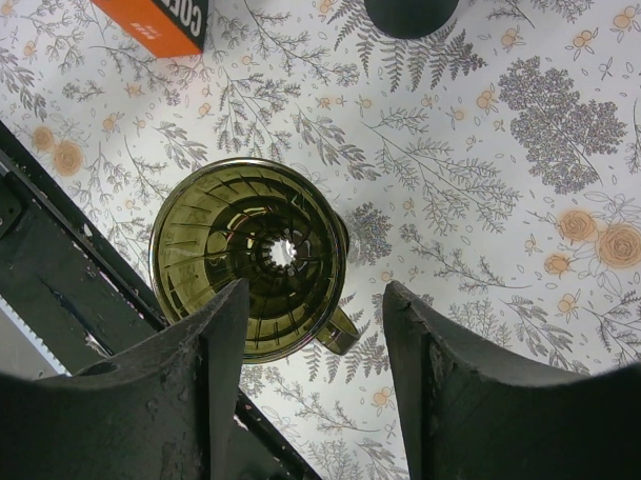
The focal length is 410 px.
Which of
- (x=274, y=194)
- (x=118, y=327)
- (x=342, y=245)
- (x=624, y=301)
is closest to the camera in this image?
(x=342, y=245)

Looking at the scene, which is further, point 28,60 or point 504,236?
point 28,60

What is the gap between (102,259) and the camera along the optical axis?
1.535ft

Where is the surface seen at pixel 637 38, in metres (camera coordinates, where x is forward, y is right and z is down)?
(0.359, 0.278, -0.177)

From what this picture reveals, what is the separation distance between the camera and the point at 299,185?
0.206 meters

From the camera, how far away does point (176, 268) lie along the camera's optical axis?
228 millimetres

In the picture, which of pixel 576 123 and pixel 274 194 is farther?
pixel 576 123

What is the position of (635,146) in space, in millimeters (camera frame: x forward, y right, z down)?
(361, 278, -82)

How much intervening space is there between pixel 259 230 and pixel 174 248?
0.215ft

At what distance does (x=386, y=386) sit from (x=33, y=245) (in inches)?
16.93

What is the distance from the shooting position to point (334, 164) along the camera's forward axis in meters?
0.412

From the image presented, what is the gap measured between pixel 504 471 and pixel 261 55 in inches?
17.19

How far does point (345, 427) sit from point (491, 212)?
25.6cm

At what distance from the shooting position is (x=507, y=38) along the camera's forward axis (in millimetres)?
379

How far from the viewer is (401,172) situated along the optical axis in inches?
15.75

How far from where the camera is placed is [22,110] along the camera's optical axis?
48.0 centimetres

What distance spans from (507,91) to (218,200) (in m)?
0.297

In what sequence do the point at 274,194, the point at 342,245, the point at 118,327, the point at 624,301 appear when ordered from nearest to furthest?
the point at 342,245 → the point at 274,194 → the point at 624,301 → the point at 118,327

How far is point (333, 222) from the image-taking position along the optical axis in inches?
7.95

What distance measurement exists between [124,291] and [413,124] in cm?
35.9

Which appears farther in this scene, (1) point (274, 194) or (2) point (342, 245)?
(1) point (274, 194)

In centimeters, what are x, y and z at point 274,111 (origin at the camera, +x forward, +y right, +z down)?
(42.3, -4.8, -13.2)

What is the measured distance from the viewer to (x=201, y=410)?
9.0cm
